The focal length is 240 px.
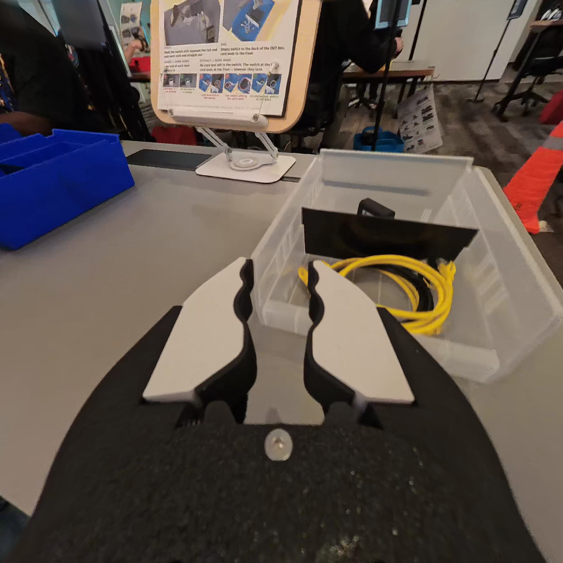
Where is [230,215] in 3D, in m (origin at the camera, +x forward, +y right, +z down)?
(0.447, -0.096, -0.125)

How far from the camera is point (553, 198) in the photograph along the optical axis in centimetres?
169.4

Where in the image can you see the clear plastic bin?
(396, 170)

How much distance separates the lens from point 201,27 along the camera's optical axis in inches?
17.04

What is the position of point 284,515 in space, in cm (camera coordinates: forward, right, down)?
(4.0, 0.0, 4.0)

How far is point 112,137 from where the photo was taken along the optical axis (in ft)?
1.63

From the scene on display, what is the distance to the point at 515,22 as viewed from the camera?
3717mm

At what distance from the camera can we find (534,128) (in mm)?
2764

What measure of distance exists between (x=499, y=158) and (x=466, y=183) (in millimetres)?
2815

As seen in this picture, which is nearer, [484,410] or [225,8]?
[484,410]

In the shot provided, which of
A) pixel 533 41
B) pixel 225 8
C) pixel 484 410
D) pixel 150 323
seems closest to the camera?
pixel 484 410

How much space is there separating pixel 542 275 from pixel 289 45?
1.573ft

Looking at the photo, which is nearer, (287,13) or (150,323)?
(150,323)

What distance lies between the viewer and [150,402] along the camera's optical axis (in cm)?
6.0

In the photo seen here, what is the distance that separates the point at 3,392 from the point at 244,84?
1.791ft

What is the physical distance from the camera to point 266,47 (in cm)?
40.4

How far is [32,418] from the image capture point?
0.703ft

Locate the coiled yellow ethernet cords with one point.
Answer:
[447, 291]

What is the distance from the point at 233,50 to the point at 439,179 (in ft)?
1.38
